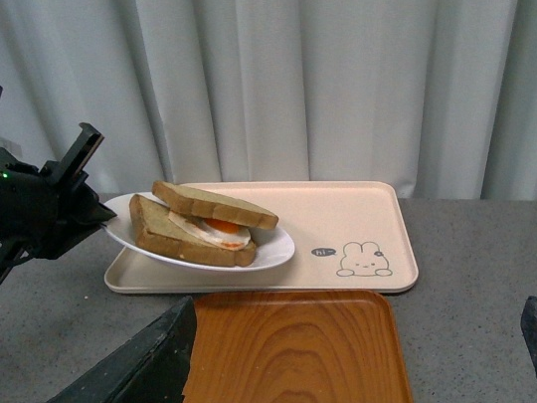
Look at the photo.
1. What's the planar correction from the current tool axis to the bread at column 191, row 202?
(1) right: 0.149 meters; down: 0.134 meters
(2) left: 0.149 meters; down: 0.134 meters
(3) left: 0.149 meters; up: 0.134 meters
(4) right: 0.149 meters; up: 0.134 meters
2
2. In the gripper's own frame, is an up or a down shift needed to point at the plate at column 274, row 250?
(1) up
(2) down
2
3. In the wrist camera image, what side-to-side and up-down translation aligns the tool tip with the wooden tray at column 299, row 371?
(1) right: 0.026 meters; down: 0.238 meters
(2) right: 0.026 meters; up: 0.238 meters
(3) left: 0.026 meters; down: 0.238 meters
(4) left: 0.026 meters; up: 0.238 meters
3
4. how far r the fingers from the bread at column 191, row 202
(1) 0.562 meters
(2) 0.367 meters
2
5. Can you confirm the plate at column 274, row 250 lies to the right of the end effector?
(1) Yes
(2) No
2
